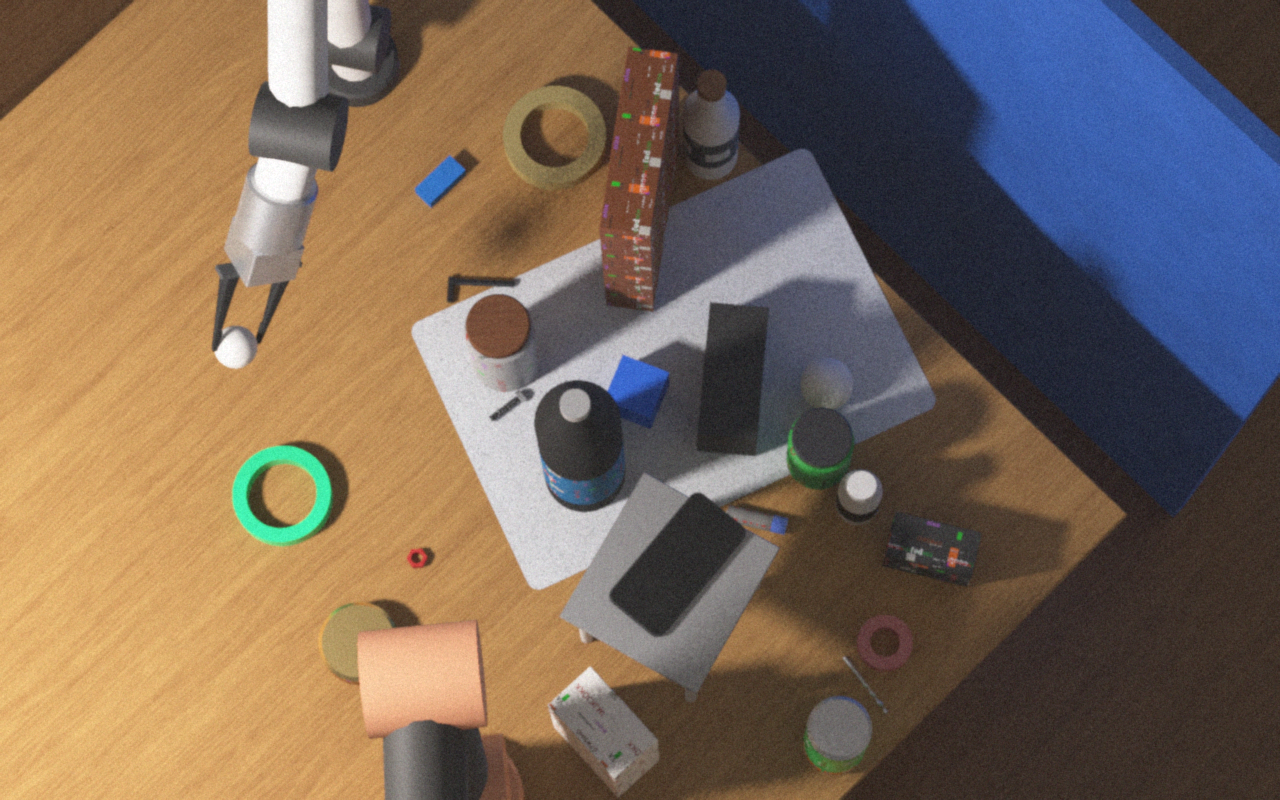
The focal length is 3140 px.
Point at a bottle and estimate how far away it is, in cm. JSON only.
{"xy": [858, 497], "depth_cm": 328.1}
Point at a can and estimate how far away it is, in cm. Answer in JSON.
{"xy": [837, 735], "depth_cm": 319.5}
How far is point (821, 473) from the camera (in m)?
3.297
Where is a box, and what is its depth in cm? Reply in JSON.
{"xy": [640, 179], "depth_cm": 316.5}
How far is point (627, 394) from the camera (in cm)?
335.4
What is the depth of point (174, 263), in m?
3.453
